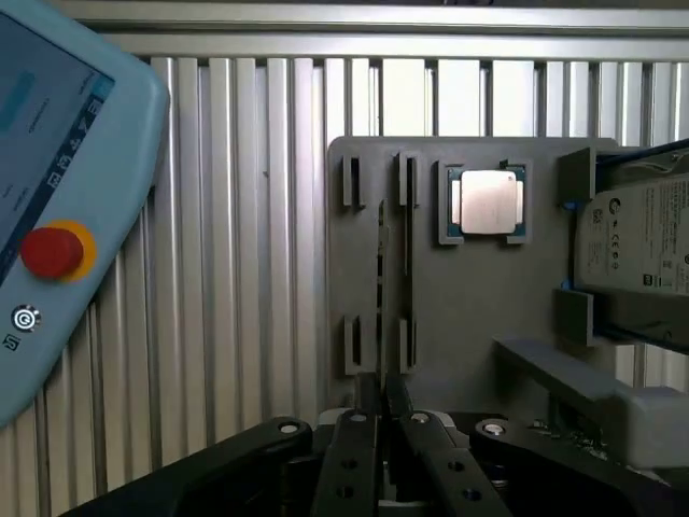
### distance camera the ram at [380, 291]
Depth: 29.6 centimetres.

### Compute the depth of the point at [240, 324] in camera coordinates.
It's roughly 30.2 centimetres from the lens.

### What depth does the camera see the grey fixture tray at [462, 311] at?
I'd say 30.0 centimetres.

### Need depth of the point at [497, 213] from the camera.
It's about 28.4 centimetres away.

